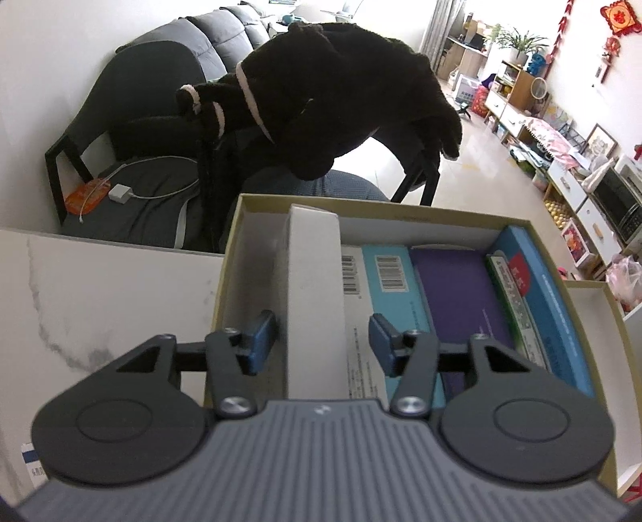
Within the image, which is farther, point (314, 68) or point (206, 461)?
point (314, 68)

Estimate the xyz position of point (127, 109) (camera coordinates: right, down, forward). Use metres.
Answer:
(-0.582, -0.426, 0.673)

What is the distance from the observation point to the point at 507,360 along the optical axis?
7.9 cm

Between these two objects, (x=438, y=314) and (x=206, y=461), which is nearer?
(x=206, y=461)

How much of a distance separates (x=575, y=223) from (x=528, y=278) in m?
1.93

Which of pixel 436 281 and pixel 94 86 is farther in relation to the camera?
pixel 94 86

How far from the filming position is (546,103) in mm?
1847

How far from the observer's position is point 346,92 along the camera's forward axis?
0.62m

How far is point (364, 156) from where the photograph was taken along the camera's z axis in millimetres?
1639

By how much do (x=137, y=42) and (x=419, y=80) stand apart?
3.174ft

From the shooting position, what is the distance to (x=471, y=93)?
103.44 inches

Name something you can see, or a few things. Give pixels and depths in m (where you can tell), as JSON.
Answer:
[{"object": "white box", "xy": [317, 281]}, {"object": "black fleece garment", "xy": [340, 105], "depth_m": 0.632}, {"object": "open cardboard box", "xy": [229, 257]}]

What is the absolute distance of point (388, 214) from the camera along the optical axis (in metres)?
0.20

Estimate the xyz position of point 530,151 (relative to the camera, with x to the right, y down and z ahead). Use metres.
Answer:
(1.659, -0.805, 1.873)

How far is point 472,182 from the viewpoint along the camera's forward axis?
1.74 meters

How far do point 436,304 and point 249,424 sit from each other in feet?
0.54

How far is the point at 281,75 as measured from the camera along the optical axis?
0.59 metres

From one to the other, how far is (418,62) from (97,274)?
2.562ft
